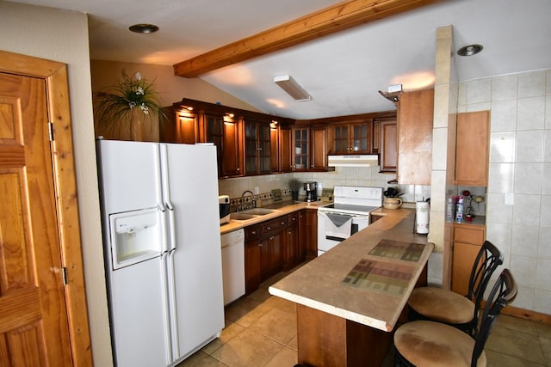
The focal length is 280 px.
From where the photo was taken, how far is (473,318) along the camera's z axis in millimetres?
1758

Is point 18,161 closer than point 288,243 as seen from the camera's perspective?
Yes

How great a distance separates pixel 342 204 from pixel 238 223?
1.97 meters

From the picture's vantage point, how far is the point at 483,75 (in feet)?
9.22

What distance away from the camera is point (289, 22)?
2146 mm

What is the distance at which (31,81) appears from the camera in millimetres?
1475

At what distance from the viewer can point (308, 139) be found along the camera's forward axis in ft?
14.9

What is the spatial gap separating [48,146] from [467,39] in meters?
2.94

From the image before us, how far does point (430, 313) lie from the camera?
1780 millimetres

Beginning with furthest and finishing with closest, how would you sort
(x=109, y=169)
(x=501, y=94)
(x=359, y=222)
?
(x=359, y=222)
(x=501, y=94)
(x=109, y=169)

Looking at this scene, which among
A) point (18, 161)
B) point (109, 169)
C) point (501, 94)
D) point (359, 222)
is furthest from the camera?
point (359, 222)

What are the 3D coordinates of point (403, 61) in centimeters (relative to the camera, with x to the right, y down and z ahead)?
(120, -114, 265)

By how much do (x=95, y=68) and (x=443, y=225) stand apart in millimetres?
3159

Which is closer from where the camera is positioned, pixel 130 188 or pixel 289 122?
pixel 130 188

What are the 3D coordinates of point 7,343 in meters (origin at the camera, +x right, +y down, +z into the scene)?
(-1.39, 0.83, 1.47)

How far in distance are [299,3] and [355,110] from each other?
2.41 m

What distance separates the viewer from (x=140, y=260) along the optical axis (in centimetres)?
196

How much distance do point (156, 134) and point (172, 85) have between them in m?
0.56

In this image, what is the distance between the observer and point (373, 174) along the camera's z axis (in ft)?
14.4

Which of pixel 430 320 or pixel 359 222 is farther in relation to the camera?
pixel 359 222

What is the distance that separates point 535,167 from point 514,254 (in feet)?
2.90

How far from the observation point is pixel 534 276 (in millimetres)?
2756

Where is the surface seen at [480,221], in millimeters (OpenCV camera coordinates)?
(2221, 410, 3061)
